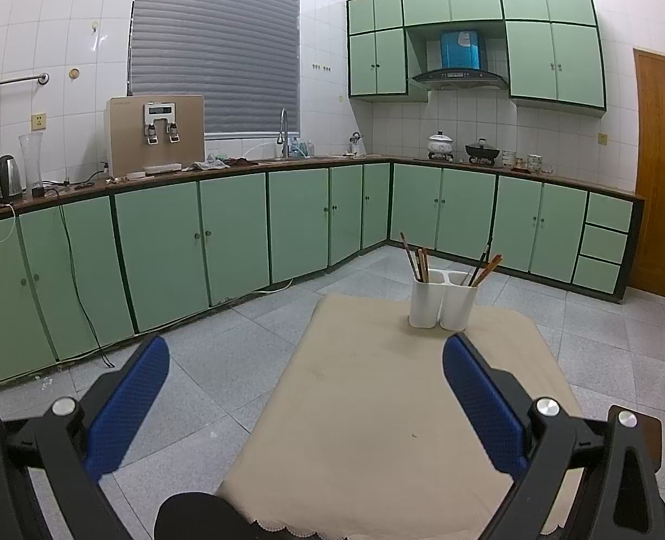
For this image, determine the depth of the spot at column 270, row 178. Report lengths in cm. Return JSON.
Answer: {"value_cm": 181.5}
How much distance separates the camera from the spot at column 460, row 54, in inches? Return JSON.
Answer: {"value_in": 87.6}
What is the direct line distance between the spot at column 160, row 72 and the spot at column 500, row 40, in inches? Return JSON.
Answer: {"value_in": 107.4}
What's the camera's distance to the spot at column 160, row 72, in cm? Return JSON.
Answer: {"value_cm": 156.4}
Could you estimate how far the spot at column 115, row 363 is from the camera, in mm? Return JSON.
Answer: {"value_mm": 1250}
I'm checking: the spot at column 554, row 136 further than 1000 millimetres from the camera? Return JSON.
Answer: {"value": true}
